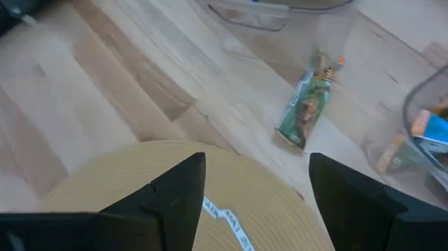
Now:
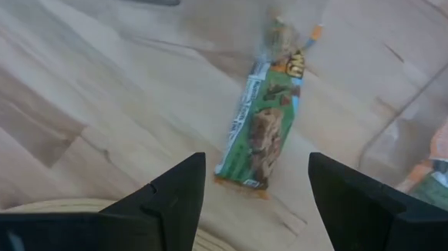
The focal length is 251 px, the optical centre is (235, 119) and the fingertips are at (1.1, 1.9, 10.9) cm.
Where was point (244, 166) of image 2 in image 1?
[293, 127]
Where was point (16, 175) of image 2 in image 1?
[152, 124]
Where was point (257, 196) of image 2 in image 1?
[297, 150]
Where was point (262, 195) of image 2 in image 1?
[301, 149]
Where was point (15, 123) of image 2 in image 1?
[156, 94]
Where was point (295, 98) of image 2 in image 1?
[326, 92]
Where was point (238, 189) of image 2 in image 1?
[286, 144]
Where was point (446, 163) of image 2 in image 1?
[419, 138]
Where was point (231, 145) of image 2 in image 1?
[285, 116]
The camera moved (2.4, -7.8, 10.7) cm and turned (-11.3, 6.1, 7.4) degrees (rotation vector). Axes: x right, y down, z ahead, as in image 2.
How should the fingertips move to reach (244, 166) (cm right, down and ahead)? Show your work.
Match in image 1: (293, 127)
Lens distortion: small
Corrected for the turn = (293, 127) rotated by (11.3, -6.1, -7.4) degrees = (263, 72)
Shift in y = 72 - 166 = -94 px
Pixels from centre = 72 - 119 = -47 px
Depth = (focal length * move down - pixels from centre * move ahead) / shift = (251 * (-7.8) - (-47) * 10.7) / (-94) = (-1957.8 - (-502.9)) / (-94) = -1454.9 / (-94) = 15.5 cm
Right of the camera = (x - centre x) * depth / focal length = (244 - 235) * 15.5 / 251 = 0.6 cm
Down from the camera = (y - centre y) * depth / focal length = (166 - 119) * 15.5 / 251 = 2.9 cm
From the fingertips = (right, down, depth) - fingertips = (0.6, 2.9, 15.5) - (1.1, 1.9, 10.9) = (-0.5, 1.0, 4.6) cm
Would the fingertips close on that exact spot? no
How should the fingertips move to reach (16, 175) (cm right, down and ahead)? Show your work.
Match in image 1: (152, 124)
Lens distortion: small
Corrected for the turn = (152, 124) rotated by (11.3, -6.1, -7.4) degrees = (118, 86)
Shift in x = 118 - 16 = 102 px
Pixels from centre = 118 - 235 = -117 px
Depth = (focal length * move right - pixels from centre * move ahead) / shift = (251 * 2.4 - (-117) * 10.7) / 102 = (602.4 - (-1251.9)) / 102 = 1854.3 / 102 = 18.2 cm
Right of the camera ≈ -16.1 cm
Down from the camera ≈ 4.1 cm
From the fingertips = (right, down, depth) - fingertips = (-16.1, 4.1, 18.2) - (1.1, 1.9, 10.9) = (-17.2, 2.2, 7.3) cm
Would the fingertips close on that exact spot? no
